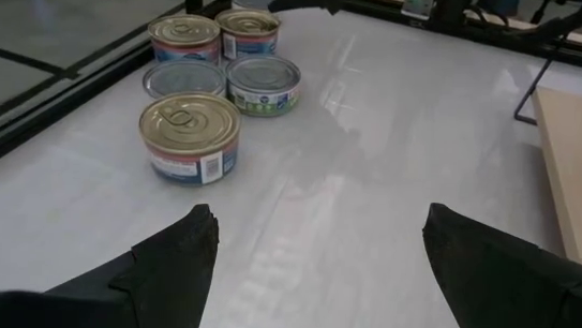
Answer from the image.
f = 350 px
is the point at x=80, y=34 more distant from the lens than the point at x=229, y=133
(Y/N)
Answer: Y.
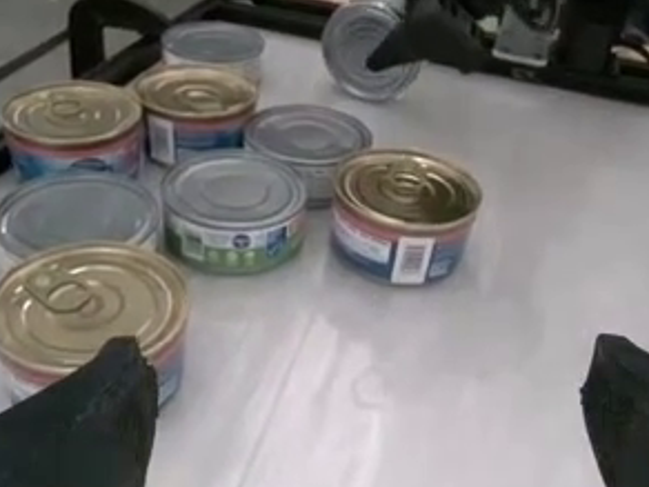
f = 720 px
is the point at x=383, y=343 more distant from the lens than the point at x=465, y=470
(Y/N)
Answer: Y.
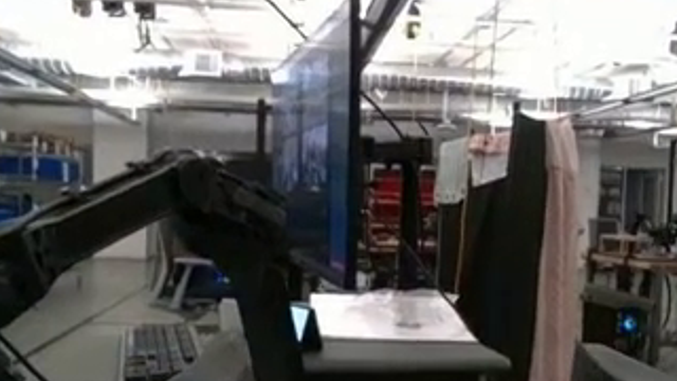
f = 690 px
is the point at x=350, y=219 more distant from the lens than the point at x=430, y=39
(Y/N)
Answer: N.
